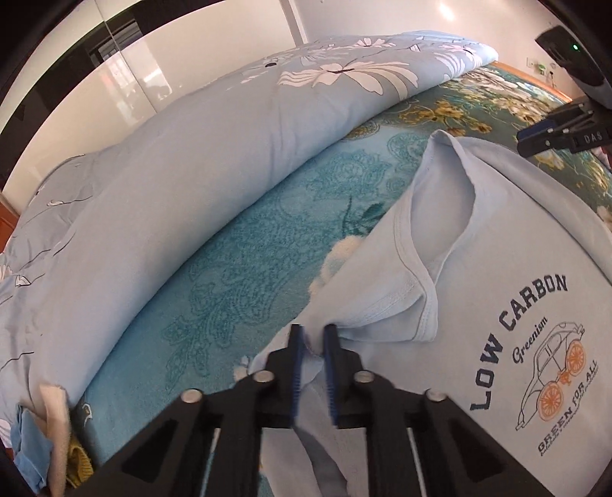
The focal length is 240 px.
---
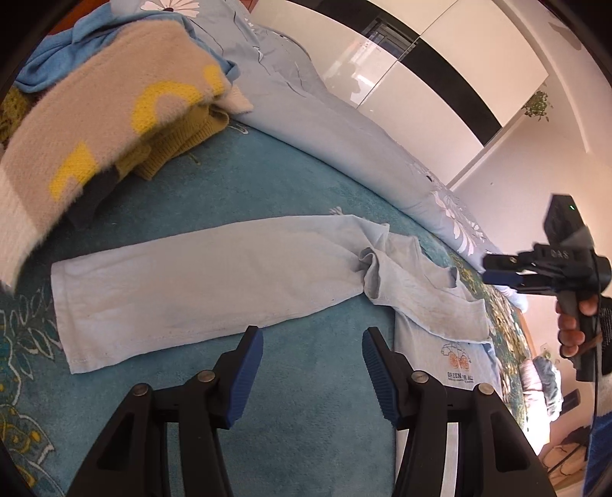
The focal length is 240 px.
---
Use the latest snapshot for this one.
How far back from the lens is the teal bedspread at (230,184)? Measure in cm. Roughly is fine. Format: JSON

{"answer_cm": 25}

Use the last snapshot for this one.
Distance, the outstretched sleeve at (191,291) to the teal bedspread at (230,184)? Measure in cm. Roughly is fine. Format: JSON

{"answer_cm": 15}

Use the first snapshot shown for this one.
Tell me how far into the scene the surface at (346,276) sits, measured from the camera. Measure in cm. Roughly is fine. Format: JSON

{"answer_cm": 13}

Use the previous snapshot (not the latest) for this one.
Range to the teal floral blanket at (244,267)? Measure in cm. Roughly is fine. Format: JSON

{"answer_cm": 18}

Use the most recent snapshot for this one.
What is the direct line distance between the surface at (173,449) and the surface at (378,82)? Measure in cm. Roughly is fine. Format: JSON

{"answer_cm": 186}

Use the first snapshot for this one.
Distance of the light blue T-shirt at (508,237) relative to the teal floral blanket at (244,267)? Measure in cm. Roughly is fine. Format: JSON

{"answer_cm": 21}

